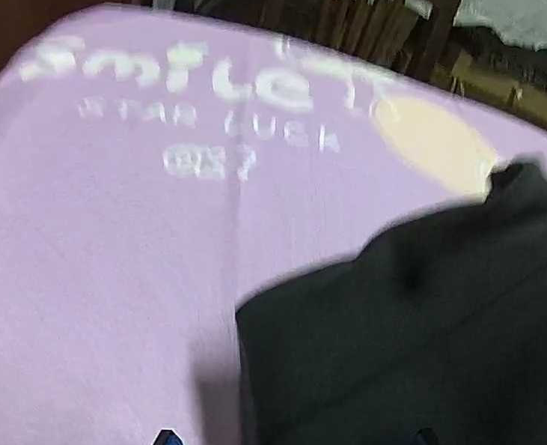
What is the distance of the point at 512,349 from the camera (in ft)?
0.416

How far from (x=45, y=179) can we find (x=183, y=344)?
4.78 inches

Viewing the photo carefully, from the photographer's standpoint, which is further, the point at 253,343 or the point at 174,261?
the point at 174,261

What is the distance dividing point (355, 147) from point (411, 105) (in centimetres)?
13.2

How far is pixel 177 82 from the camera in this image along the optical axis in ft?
1.064

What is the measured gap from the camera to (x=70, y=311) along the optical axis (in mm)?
169

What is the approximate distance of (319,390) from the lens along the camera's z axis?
0.429 feet

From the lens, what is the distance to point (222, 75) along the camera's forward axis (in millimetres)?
348

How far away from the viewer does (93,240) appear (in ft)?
0.656

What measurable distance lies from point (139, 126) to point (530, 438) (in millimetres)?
260

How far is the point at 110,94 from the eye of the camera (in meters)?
0.293

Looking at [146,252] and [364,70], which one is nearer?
[146,252]

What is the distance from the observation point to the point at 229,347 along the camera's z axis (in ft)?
0.582

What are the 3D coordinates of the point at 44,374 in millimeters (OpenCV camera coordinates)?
(-84, 51, 145)

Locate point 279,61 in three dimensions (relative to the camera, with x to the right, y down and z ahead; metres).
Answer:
(0.004, -0.143, 0.392)

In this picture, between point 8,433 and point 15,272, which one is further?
point 15,272

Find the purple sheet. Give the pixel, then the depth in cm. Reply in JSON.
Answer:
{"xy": [35, 300], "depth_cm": 16.8}

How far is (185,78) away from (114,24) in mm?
113
